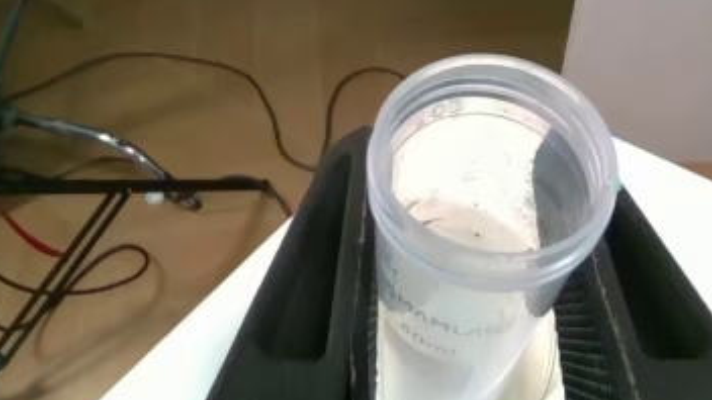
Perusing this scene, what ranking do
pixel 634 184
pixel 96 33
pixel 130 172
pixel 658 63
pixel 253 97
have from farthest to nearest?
pixel 96 33 → pixel 253 97 → pixel 130 172 → pixel 658 63 → pixel 634 184

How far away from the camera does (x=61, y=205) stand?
1.287 meters

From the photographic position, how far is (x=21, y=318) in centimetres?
106.4

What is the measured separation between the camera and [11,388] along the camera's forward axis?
108.9cm

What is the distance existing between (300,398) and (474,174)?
5.1 centimetres

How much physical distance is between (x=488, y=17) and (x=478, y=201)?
152.9cm

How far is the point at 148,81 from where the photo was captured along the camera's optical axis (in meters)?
1.542

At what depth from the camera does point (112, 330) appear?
112.5 centimetres

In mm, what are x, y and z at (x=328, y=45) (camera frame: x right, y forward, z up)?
(-63, 1546, 367)

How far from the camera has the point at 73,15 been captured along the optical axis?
5.691 feet

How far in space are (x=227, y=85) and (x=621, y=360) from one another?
1484 millimetres

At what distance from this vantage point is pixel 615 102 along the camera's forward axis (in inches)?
42.66

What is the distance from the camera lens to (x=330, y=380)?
2.98 inches

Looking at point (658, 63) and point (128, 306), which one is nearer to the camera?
point (658, 63)

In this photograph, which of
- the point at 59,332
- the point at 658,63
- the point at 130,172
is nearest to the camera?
the point at 658,63

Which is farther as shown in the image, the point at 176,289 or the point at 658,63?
the point at 176,289

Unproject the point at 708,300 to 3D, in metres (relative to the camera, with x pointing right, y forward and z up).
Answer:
(0.140, 0.252, -0.040)

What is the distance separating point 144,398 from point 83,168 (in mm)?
1195

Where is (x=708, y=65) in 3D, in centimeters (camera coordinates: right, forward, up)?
(56.6, 100.6, 21.5)

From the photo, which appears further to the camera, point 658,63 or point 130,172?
point 130,172

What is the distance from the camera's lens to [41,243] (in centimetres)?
123.3

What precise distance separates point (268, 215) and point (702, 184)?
987mm

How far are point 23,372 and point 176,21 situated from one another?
3.059 feet
